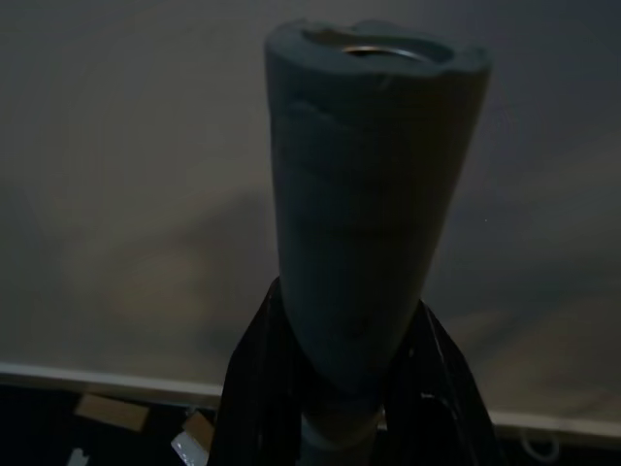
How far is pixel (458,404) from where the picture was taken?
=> 6.4cm
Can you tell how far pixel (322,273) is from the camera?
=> 5.9cm
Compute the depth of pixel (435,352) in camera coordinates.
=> 6.8cm
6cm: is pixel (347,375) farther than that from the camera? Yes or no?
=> yes
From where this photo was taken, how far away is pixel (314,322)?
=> 6.6cm
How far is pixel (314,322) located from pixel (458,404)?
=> 2.7cm
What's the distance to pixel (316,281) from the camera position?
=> 6.0cm
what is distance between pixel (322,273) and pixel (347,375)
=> 2.3cm
